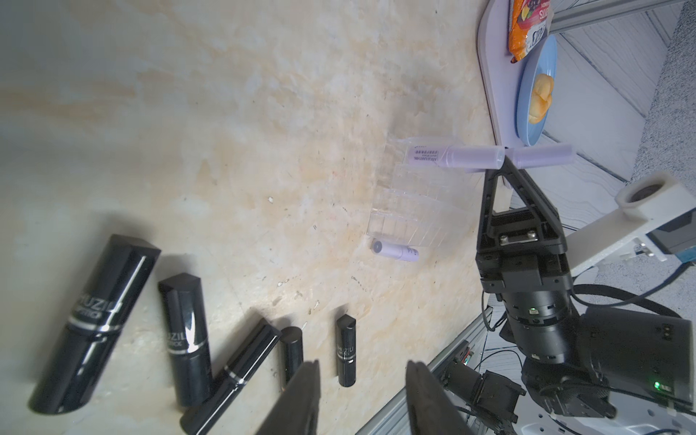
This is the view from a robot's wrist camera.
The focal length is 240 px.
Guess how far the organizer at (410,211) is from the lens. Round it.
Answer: Roughly 31 centimeters.
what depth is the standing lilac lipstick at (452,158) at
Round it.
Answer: The camera is 20 centimeters from the standing lilac lipstick at (452,158).
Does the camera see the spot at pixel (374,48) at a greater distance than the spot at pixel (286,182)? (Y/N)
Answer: Y
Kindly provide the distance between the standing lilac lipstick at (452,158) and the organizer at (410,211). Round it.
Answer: About 11 centimeters apart.
